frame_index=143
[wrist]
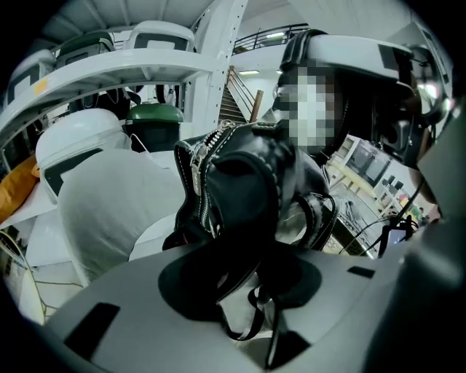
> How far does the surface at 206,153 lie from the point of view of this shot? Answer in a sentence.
From the lens, the surface at 206,153 is about 10.2 cm away.
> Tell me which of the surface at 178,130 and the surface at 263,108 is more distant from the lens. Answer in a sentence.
Measured from the camera, the farther of the surface at 178,130 and the surface at 263,108 is the surface at 263,108.
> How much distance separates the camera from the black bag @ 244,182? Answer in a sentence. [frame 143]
From where the picture was taken, the black bag @ 244,182 is about 8.9 cm away.
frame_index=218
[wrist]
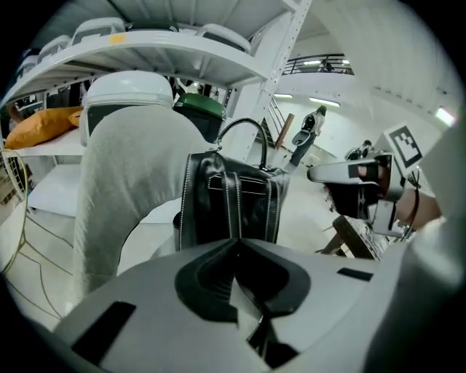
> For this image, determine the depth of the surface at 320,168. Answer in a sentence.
The estimated depth of the surface at 320,168 from the camera is 15.6 cm.
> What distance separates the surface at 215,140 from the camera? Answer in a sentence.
The distance between the lens and the surface at 215,140 is 63.3 cm.
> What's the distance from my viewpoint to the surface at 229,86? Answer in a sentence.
The z-distance from the camera to the surface at 229,86 is 68.6 cm.
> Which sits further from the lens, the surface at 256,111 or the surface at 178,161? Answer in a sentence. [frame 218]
Of the surface at 178,161 and the surface at 256,111, the camera is farther from the surface at 256,111.
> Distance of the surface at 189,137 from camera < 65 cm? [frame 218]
yes
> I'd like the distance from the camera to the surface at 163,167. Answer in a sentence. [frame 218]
Relative to the camera, the surface at 163,167 sits at a depth of 27.1 cm.
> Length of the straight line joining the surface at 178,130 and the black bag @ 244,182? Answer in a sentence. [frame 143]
The segment joining the surface at 178,130 and the black bag @ 244,182 has a length of 58.5 cm.
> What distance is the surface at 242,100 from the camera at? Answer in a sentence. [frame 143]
Measured from the camera, the surface at 242,100 is 365.1 cm away.
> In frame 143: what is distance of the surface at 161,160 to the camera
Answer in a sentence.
The camera sees the surface at 161,160 at a depth of 46.1 cm.
